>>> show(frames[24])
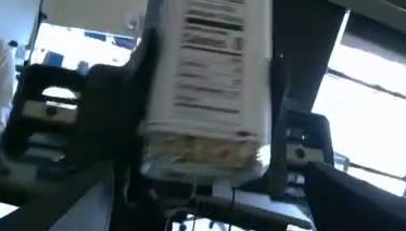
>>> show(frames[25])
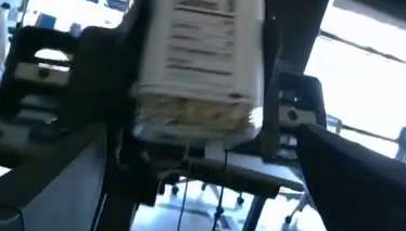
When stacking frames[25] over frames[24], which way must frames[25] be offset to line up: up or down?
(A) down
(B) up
A
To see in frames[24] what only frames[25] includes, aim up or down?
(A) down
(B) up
A
